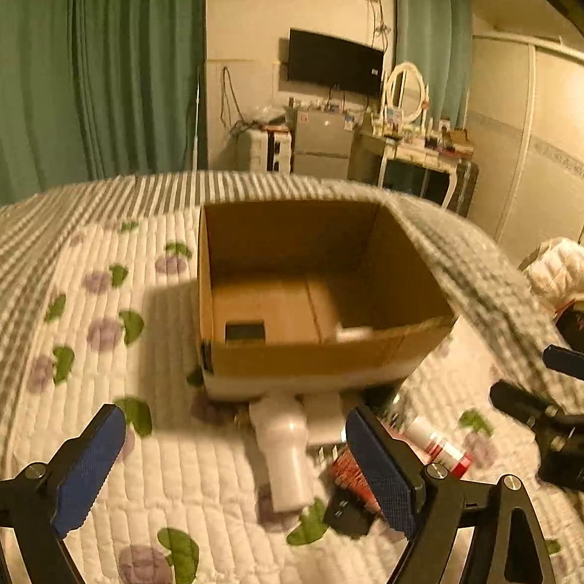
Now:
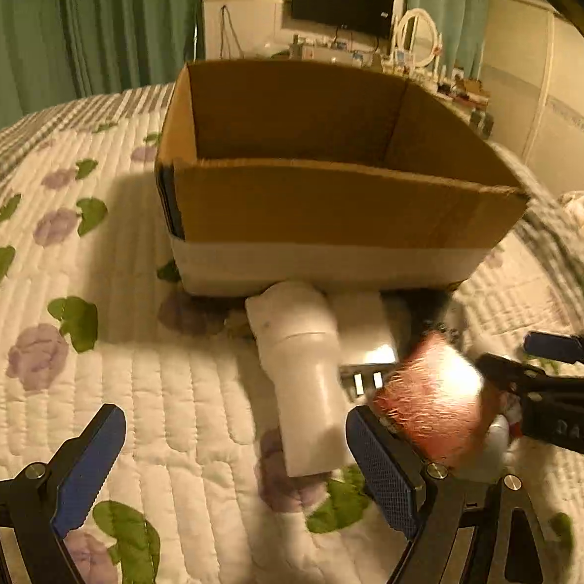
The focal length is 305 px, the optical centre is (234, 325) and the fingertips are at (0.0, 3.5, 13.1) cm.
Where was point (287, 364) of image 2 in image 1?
[274, 447]
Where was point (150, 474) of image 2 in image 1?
[191, 511]
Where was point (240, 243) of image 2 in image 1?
[246, 379]
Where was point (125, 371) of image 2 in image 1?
[174, 450]
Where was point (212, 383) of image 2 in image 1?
[228, 456]
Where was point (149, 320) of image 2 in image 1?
[185, 415]
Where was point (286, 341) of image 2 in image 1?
[273, 434]
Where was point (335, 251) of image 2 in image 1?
[306, 379]
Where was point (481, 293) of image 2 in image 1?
[425, 381]
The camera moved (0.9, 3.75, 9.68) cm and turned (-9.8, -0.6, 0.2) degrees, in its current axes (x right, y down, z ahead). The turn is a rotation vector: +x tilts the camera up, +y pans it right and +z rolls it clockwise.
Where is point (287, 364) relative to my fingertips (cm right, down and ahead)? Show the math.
Same point in image 1: (274, 447)
Lens distortion: too large to triangulate
Depth ~ 14.1 cm
Right of the camera = (x - centre x) * depth / focal length = (287 - 234) * 14.1 / 305 = 2.5 cm
Down from the camera = (y - centre y) * depth / focal length = (364 - 325) * 14.1 / 305 = 1.8 cm
Offset = (right, down, depth) - fingertips = (2.5, 1.8, 14.1) - (0.0, 3.5, 13.1) = (2.5, -1.7, 1.0) cm
Between the fingers? maybe
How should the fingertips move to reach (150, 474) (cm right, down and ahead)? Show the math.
Same point in image 1: (191, 511)
Lens distortion: large, but it has little effect on this depth
Corrected for the turn = (191, 511) rotated by (9.8, 0.6, -0.2) degrees = (198, 446)
Parallax in x = 198 - 150 = 48 px
Pixels from centre = 198 - 234 = -36 px
Depth = (focal length * move right - pixels from centre * move ahead) / parallax = (305 * 0.9 - (-36) * 9.68) / 48 = (274.5 - (-348.48)) / 48 = 622.98 / 48 = 13.0 cm
Right of the camera ~ -4.0 cm
Down from the camera ~ 7.2 cm
Offset = (right, down, depth) - fingertips = (-4.0, 7.2, 13.0) - (0.0, 3.5, 13.1) = (-4.0, 3.7, -0.1) cm
Between the fingers? no
